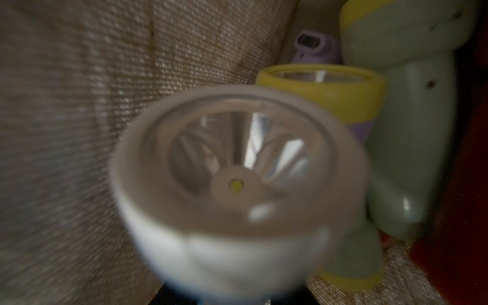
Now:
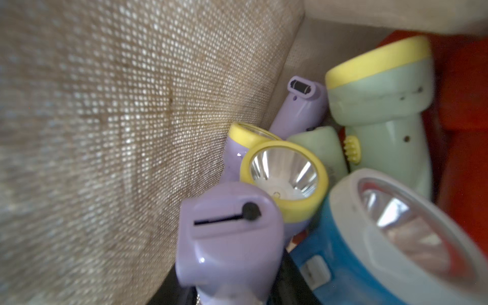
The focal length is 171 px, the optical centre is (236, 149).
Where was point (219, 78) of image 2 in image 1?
[216, 23]
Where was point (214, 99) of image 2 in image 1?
[210, 50]
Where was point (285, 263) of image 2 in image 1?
moved
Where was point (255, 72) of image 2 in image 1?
[259, 24]
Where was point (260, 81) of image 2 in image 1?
[266, 39]
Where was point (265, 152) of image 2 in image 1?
moved
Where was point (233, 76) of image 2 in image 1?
[233, 24]
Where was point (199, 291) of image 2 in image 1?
moved
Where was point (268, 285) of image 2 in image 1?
moved
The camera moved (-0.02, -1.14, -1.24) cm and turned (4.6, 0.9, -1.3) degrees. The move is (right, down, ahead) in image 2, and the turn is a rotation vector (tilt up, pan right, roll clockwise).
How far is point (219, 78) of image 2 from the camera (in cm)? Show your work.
Match in image 1: (216, 23)
Lens distortion: small, but non-square pixels can throw off triangulation
Estimated depth ≈ 9.8 cm
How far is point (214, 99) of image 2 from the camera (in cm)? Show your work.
Match in image 1: (210, 50)
Lens distortion: small, but non-square pixels can throw off triangulation
Estimated depth ≈ 10.2 cm
